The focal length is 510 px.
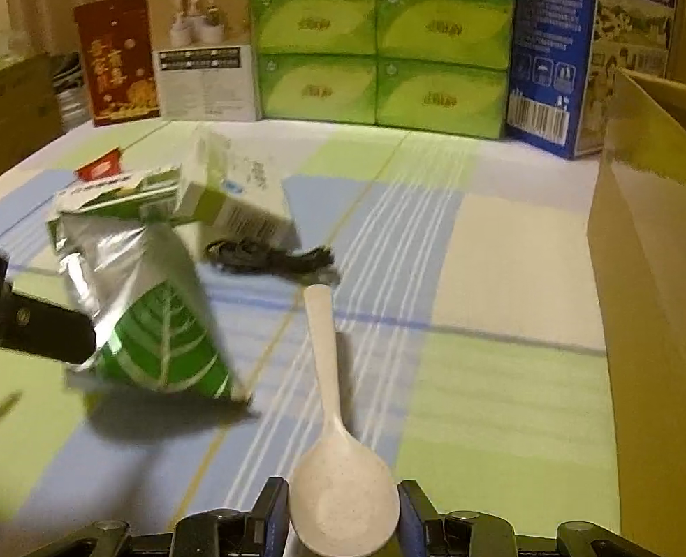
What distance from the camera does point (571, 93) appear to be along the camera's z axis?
45.6 cm

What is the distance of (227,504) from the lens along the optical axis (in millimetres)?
181

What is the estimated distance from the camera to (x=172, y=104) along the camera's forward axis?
1.896ft

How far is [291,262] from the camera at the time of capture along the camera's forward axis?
0.301 metres

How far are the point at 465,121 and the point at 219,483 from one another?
444 mm

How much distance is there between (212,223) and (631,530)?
27.3 cm

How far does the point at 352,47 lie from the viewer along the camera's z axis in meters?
0.504

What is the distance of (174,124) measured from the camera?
1.886ft

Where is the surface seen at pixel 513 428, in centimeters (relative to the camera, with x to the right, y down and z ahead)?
(7.5, 6.4, 21.3)

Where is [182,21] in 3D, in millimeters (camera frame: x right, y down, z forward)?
(-176, -297, 519)

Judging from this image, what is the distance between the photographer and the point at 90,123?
0.617m

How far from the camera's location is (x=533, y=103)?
1.620 ft

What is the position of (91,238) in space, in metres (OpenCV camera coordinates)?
(-0.145, -0.027, 0.278)

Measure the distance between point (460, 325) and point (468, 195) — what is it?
0.167 metres

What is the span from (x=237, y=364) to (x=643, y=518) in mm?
191

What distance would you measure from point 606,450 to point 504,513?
6.1 centimetres

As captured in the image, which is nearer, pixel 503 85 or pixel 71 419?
pixel 71 419

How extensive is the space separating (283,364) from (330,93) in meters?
0.378

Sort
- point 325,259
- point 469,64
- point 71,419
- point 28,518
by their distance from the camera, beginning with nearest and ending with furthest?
1. point 28,518
2. point 71,419
3. point 325,259
4. point 469,64

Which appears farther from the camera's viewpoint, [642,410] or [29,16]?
[29,16]

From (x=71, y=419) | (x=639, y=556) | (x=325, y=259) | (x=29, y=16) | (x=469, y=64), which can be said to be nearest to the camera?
(x=639, y=556)

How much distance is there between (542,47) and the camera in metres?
0.459

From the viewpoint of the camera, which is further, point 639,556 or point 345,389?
point 345,389
